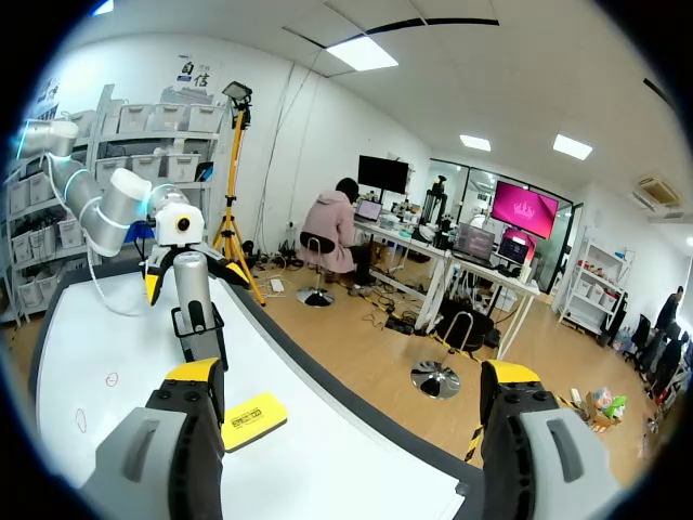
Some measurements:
Of the point at column 187, row 267 and the point at column 402, row 187, the more distant from the viewpoint is the point at column 402, row 187.
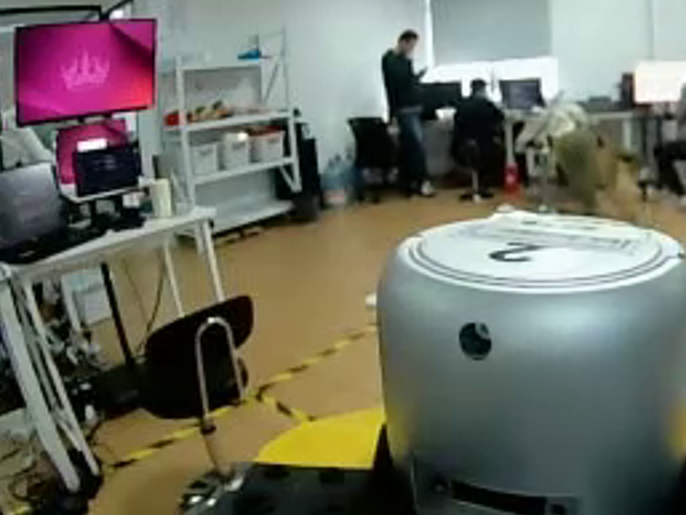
Of the point at column 492, row 73 and the point at column 222, row 356, the more distant from the viewpoint is the point at column 492, row 73.
